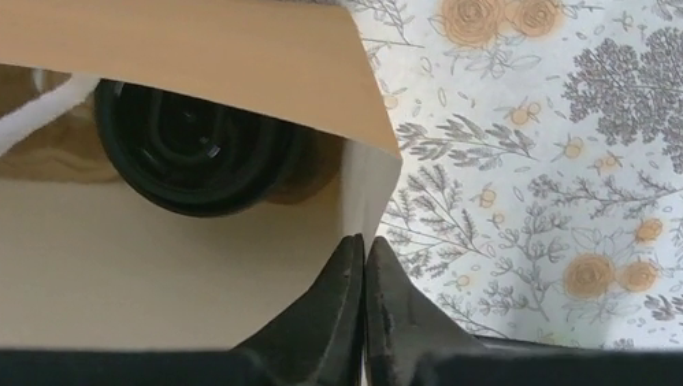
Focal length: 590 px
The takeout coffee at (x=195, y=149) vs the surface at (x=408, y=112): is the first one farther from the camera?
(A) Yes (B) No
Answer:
B
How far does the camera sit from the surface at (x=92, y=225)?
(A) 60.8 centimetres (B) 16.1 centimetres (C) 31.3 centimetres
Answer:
C
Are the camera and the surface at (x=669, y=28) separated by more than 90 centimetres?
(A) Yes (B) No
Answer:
B
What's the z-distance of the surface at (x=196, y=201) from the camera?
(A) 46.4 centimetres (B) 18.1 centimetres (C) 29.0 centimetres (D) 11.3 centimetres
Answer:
C
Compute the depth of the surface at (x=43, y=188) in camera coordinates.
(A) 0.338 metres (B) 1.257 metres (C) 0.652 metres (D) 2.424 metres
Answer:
A
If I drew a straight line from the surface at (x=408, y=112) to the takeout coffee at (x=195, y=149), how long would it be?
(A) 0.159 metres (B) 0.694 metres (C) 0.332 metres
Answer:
A
